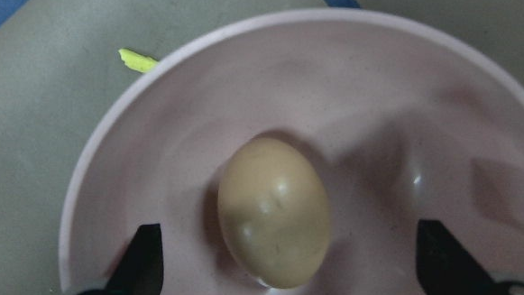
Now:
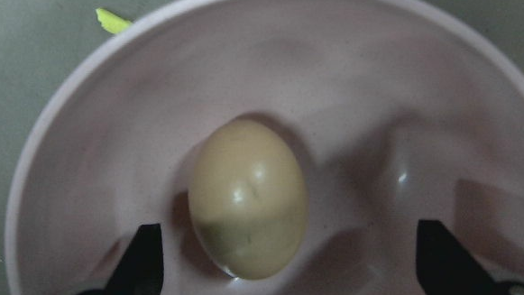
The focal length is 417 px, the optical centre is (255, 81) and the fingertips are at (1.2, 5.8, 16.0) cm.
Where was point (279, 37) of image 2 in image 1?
[287, 59]
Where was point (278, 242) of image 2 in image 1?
[305, 250]
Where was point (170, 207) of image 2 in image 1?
[203, 227]
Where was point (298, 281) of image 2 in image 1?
[329, 289]
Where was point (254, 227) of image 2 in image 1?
[281, 238]
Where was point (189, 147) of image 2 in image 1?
[215, 168]
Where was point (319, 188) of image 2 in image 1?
[341, 196]
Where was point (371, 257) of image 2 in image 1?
[397, 260]
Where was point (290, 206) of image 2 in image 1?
[313, 215]
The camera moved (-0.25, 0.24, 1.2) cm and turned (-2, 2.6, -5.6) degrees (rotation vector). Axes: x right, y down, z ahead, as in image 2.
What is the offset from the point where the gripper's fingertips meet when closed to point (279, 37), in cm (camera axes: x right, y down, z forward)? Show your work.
Match in image 1: (287, 59)
Lens distortion: small
Corrected for the turn = (287, 59) rotated by (2, -2.6, 5.6) degrees = (271, 47)
Parallax in y = 47 - 37 = 10 px
Pixels from centre = 47 - 81 = -34 px
Depth = (focal length * move down - pixels from centre * move ahead) / parallax = (417 * 0.24 - (-34) * 1.2) / 10 = (100.08 - (-40.8)) / 10 = 140.88 / 10 = 14.1 cm
Right of the camera = (x - centre x) * depth / focal length = (279 - 255) * 14.1 / 417 = 0.8 cm
Down from the camera = (y - centre y) * depth / focal length = (37 - 81) * 14.1 / 417 = -1.5 cm
From the fingertips = (right, down, depth) - fingertips = (0.8, -1.5, 14.1) - (1.2, 5.8, 16.0) = (-0.4, -7.3, -1.9) cm
Is that point where the fingertips would close? no
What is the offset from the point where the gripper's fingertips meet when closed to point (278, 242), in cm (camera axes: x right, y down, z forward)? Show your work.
Match in image 1: (305, 250)
Lens distortion: small
Corrected for the turn = (305, 250) rotated by (2, -2.6, 5.6) degrees = (270, 236)
Parallax in x = 270 - 278 = -8 px, too small to triangulate
Estimated depth: about 14.3 cm
Right of the camera = (x - centre x) * depth / focal length = (278 - 255) * 14.3 / 417 = 0.8 cm
Down from the camera = (y - centre y) * depth / focal length = (242 - 81) * 14.3 / 417 = 5.5 cm
From the fingertips = (right, down, depth) - fingertips = (0.8, 5.5, 14.3) - (1.2, 5.8, 16.0) = (-0.4, -0.3, -1.7) cm
Is that point where the fingertips would close? yes
